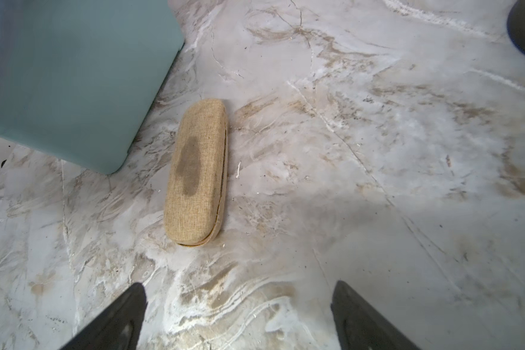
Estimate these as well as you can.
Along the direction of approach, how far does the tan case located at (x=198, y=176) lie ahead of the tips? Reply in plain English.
The tan case is 11.9 cm ahead.

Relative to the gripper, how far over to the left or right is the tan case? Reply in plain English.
From here, 4.2 cm left.

